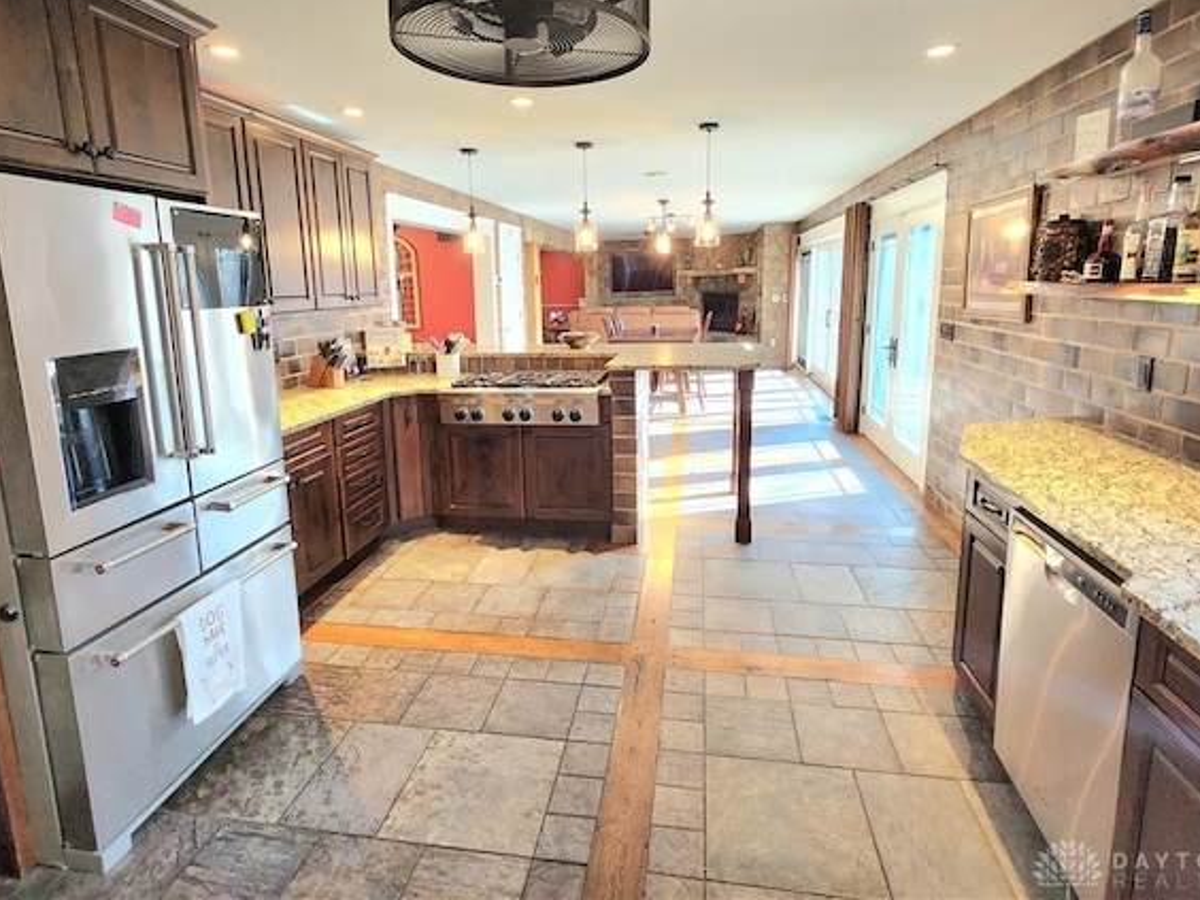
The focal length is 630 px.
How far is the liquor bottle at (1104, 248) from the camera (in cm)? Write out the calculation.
Endpoints: (1106, 219), (1106, 282)
Actual span ≈ 20.9 cm
Span in the image = 282 − 219 = 63 px
Distance from the camera = focal length × actual span / span in the image = 630 × 20.9 / 63 = 209.0 cm
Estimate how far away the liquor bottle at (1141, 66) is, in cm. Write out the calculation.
Endpoints: (1145, 9), (1131, 137)
Actual span ≈ 39.4 cm
Span in the image = √((1145 − 1131)² + (137 − 9)²) = 129 px
Distance from the camera = focal length × actual span / span in the image = 630 × 39.4 / 129 = 192.4 cm
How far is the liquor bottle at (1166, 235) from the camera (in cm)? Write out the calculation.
Endpoints: (1178, 174), (1152, 282)
Actual span ≈ 31.4 cm
Span in the image = √((1178 − 1152)² + (282 − 174)²) = 111 px
Distance from the camera = focal length × actual span / span in the image = 630 × 31.4 / 111 = 178.2 cm
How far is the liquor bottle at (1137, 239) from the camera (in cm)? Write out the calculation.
Endpoints: (1143, 184), (1131, 282)
Actual span ≈ 30.2 cm
Span in the image = √((1143 − 1131)² + (282 − 184)²) = 99 px
Distance from the camera = focal length × actual span / span in the image = 630 × 30.2 / 99 = 192.2 cm
